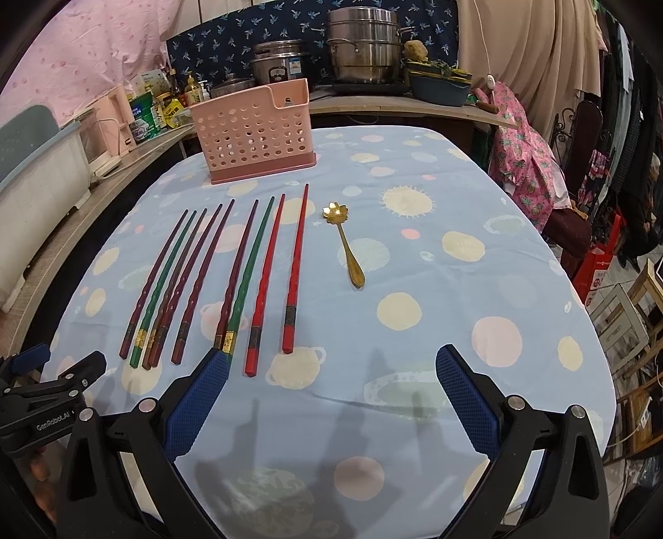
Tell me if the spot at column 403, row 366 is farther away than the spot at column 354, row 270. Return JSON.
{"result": false}
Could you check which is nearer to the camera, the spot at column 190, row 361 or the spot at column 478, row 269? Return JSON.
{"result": "spot at column 190, row 361"}
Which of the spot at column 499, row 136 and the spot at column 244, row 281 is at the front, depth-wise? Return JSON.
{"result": "spot at column 244, row 281"}
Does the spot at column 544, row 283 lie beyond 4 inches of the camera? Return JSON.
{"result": true}
